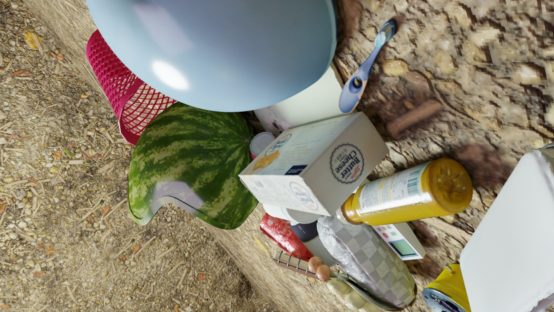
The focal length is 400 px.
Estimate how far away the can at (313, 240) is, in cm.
76.7
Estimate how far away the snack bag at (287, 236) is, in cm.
90.3
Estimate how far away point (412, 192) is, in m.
0.419
